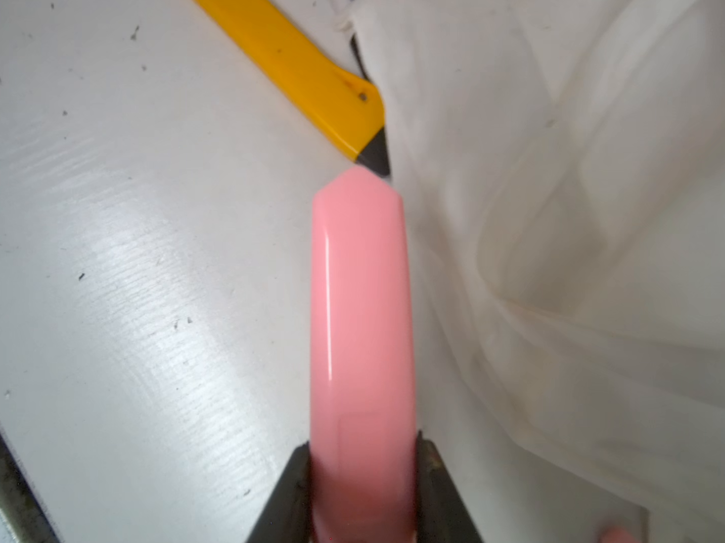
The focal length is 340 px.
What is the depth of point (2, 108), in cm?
16.6
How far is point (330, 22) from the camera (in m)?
0.19
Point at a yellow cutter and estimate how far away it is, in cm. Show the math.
Pixel: (283, 53)
Opposite edges: (273, 82), (312, 43)
Span in the image = √((312 − 273)² + (82 − 43)²) = 55 px
Physical span ≈ 2.8 cm
Depth = focal length × physical span / span in the image = 340 × 2.8 / 55 = 17.3 cm
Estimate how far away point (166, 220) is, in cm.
17.6
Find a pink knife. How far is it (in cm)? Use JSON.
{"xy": [361, 315], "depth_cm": 8.8}
